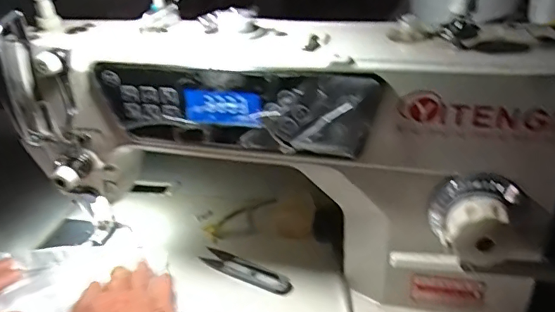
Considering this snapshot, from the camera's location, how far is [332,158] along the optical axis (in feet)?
1.165

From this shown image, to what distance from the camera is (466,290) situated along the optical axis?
1.268 feet

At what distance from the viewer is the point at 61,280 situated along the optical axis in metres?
0.453

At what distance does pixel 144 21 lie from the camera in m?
0.378

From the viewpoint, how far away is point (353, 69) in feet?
1.054

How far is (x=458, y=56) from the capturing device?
0.321 m

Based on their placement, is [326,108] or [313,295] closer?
[326,108]

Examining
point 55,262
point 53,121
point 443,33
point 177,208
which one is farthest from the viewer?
point 177,208

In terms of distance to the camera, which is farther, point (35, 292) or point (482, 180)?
point (35, 292)

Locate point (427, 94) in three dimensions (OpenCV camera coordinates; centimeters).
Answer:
(9.6, -3.9, 31.7)

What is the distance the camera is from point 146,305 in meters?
0.368

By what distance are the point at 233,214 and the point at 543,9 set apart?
0.474 m

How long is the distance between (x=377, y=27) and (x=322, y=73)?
7.8cm

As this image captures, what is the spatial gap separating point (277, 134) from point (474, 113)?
5.18 inches

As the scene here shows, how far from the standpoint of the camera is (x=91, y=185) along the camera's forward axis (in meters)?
0.451

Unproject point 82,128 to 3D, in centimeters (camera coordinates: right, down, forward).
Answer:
(-16.0, -2.3, 40.1)

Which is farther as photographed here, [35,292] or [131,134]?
[35,292]

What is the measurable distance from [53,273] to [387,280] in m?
0.312

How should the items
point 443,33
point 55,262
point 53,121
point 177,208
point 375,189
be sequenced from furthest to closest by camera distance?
point 177,208, point 55,262, point 53,121, point 375,189, point 443,33

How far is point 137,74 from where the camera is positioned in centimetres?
35.4

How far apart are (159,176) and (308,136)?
31.2cm

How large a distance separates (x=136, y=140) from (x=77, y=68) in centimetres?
6.9

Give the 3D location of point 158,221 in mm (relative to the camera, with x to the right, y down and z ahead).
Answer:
(-136, 75, 558)
